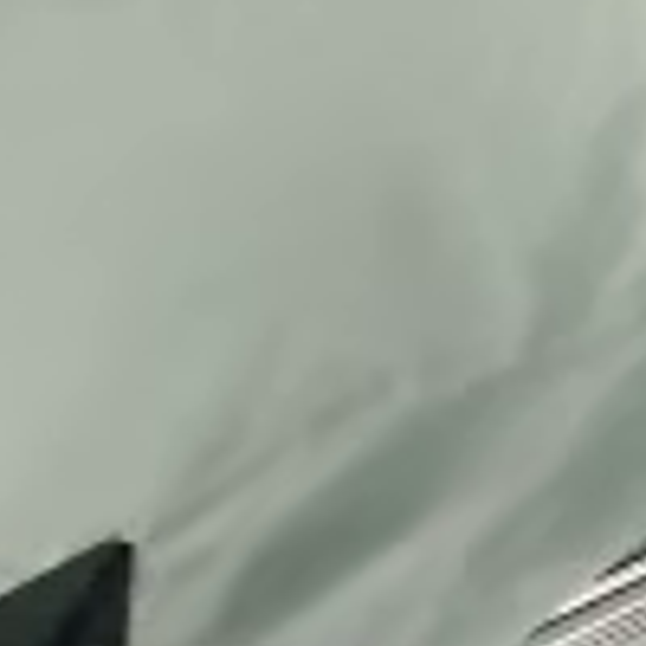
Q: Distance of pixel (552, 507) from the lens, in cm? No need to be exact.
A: 43cm
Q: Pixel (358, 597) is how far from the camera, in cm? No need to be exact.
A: 40cm
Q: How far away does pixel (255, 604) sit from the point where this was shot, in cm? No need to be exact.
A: 39cm
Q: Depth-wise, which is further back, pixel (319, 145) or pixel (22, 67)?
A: Pixel (319, 145)
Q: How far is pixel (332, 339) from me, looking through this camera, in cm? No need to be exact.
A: 35cm
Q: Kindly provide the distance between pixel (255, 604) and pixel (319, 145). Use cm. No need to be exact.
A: 13cm
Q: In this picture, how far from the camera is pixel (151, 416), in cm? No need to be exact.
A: 33cm
